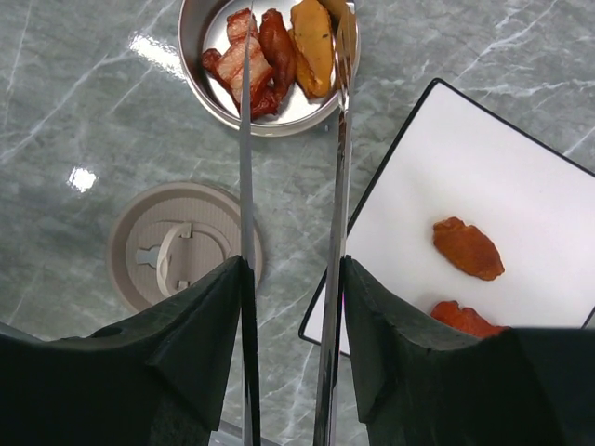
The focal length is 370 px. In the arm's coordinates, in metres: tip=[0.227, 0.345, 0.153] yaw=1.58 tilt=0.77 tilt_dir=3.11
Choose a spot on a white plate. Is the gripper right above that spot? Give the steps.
White plate: pixel (483, 158)
Where the gripper would land: (293, 225)
Offset right in the picture: about 0.143 m
Offset up in the picture: about 0.052 m
Picture right, in the arm's axes = (cos(yaw), sin(yaw)) = (cos(1.58), sin(1.58)) = (-0.009, 1.000)
Picture up, in the arm's axes = (-sin(yaw), cos(yaw)) = (-1.000, -0.009)
Move = offset right * picture right + offset up * picture up = 0.143 * (-0.009, 1.000) + 0.052 * (-1.000, -0.009) = (-0.053, 0.143) m
New position = tip + move = (0.227, 0.345) + (-0.053, 0.143) = (0.174, 0.488) m
Distance to move = sqrt((-0.053)^2 + 0.143^2) = 0.153 m
Lined up (within 0.02 m)? 0.153 >= 0.02, so no
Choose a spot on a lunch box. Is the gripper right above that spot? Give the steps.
Lunch box: pixel (264, 127)
Where the gripper would land: (293, 225)
Offset right in the picture: about -0.018 m
Offset up in the picture: about 0.068 m
Picture right, in the arm's axes = (cos(yaw), sin(yaw)) = (cos(1.58), sin(1.58)) = (-0.009, 1.000)
Picture up, in the arm's axes = (-sin(yaw), cos(yaw)) = (-1.000, -0.009)
Move = offset right * picture right + offset up * picture up = -0.018 * (-0.009, 1.000) + 0.068 * (-1.000, -0.009) = (-0.068, -0.019) m
New position = tip + move = (0.227, 0.345) + (-0.068, -0.019) = (0.159, 0.326) m
Distance to move = sqrt((-0.068)^2 + (-0.019)^2) = 0.071 m
Lined up (within 0.02 m)? 0.071 >= 0.02, so no
